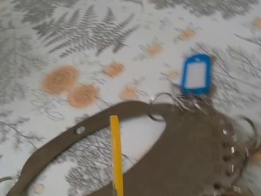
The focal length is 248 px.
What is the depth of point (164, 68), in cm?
21.8
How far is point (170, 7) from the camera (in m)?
0.274
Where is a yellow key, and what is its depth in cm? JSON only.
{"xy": [116, 154], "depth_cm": 8.1}
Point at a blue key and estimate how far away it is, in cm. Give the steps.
Location: (197, 75)
Endpoints: (182, 74), (211, 74)
Span in the image = 211 - 182 = 29 px
Physical span ~ 2.2 cm
Depth = focal length * physical span / span in the image = 248 * 2.2 / 29 = 18.8 cm
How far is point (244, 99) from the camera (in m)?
0.175
